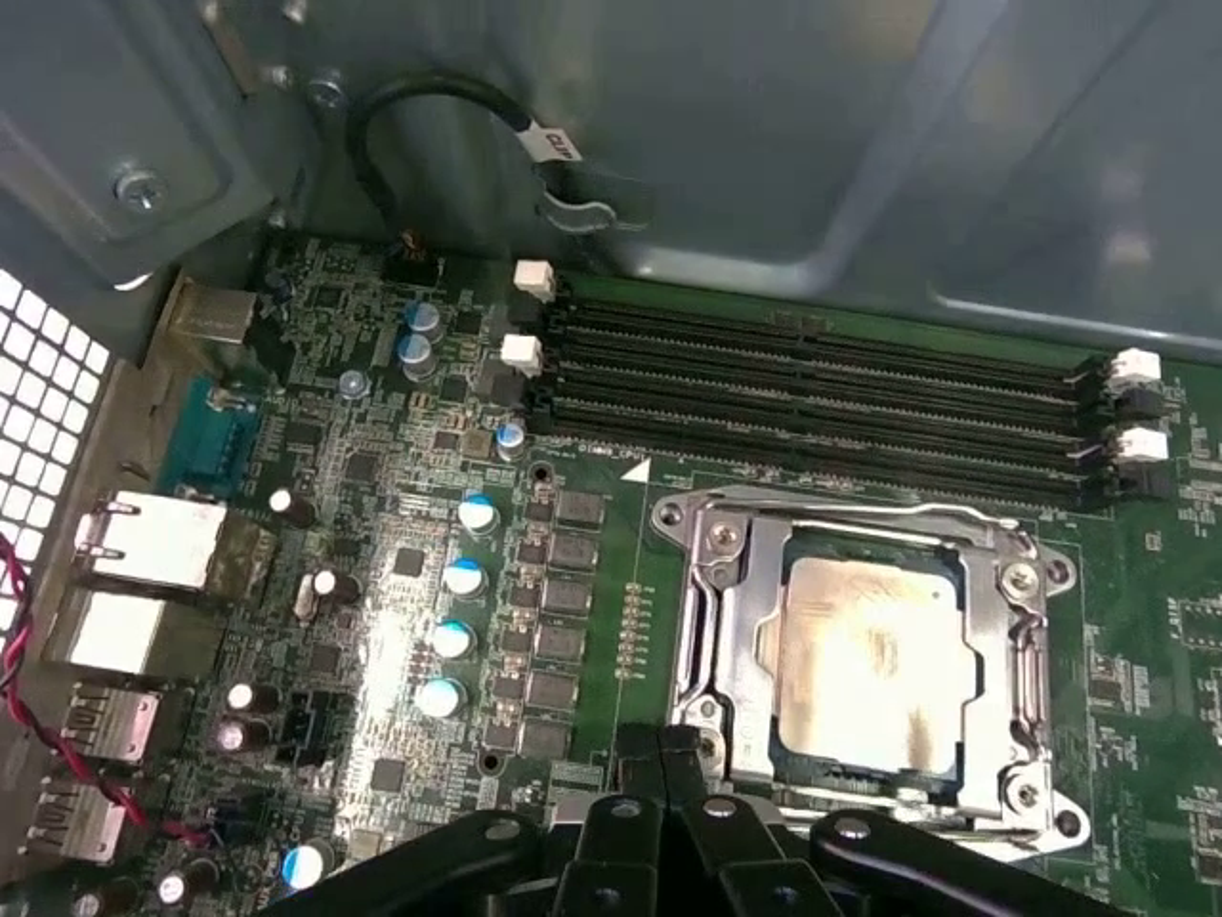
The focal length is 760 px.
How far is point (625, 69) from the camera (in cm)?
14.2
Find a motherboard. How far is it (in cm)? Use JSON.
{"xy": [464, 463], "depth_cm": 18.4}
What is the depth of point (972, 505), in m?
0.186
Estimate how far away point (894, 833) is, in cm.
10.6
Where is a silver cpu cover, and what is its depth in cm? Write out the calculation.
Position in the image: (884, 667)
Endpoints: (677, 655), (1046, 688)
Size in pixels = sqrt((1046 - 677)**2 + (688 - 655)**2) = 370 px
Real size ~ 8.3 cm
Distance from the camera = focal length * real size / size in pixels = 760 * 8.3 / 370 = 17.0 cm
